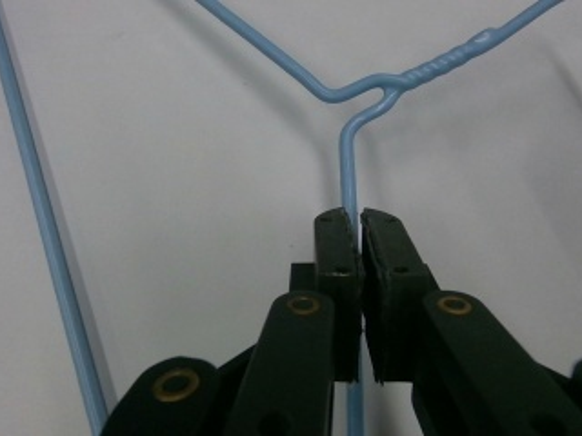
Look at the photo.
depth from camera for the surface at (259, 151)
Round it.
13 centimetres

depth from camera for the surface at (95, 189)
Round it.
13 centimetres

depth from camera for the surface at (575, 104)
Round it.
13 centimetres

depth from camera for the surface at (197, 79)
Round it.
14 centimetres

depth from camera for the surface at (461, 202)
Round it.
12 centimetres

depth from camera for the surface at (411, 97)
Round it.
14 centimetres

